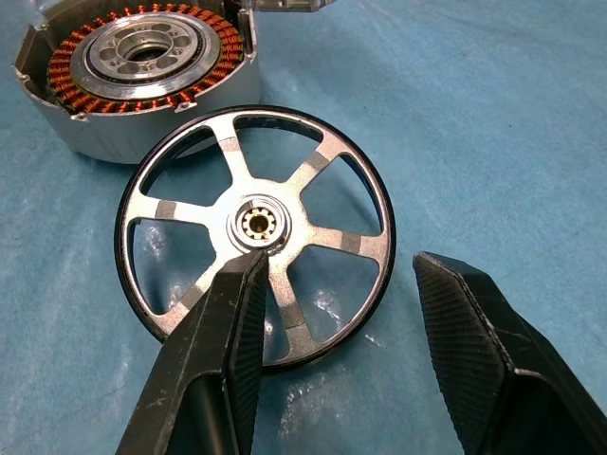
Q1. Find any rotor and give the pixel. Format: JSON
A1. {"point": [309, 171]}

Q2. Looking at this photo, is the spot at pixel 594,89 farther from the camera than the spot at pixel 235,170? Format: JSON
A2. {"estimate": true}

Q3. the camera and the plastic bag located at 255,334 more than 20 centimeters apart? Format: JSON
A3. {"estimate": null}

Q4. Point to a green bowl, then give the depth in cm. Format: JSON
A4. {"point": null, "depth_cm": null}

